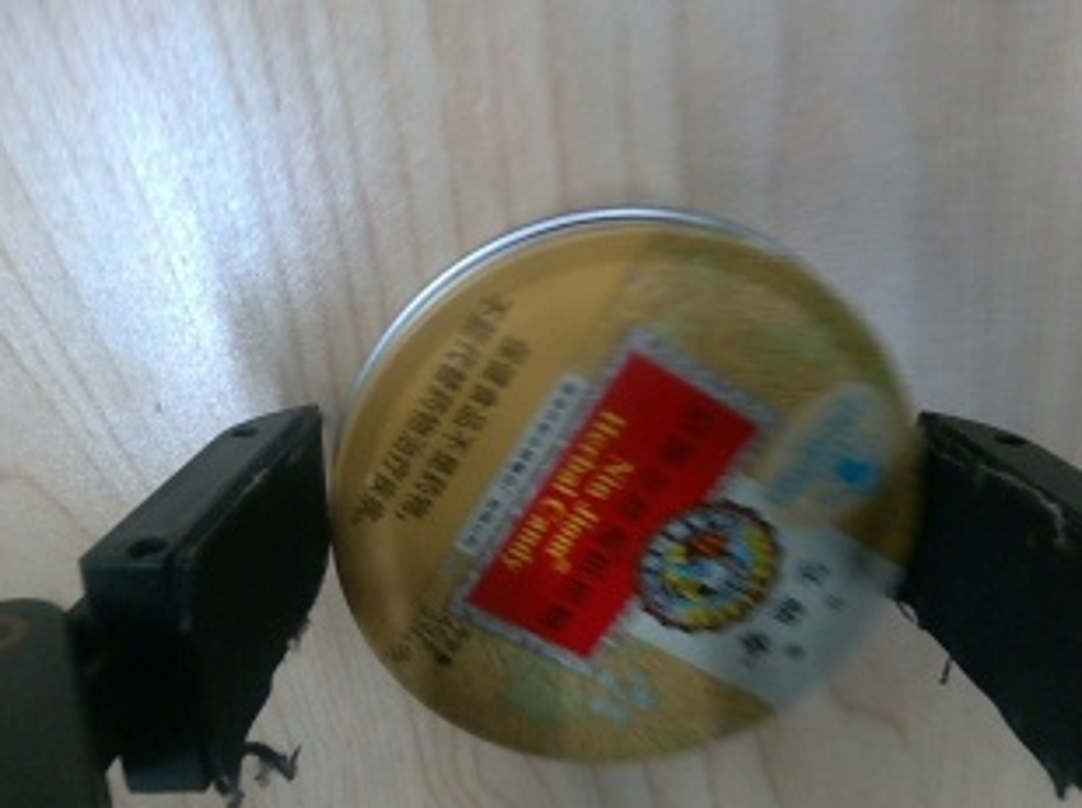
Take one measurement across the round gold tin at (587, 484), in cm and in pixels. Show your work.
Physical span ~ 6.0 cm
Endpoints: (334, 484), (915, 484)
Span in the image = 915 - 334 = 581 px
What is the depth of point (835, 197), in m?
0.100
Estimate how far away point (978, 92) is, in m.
0.097
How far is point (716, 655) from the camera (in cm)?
9.7
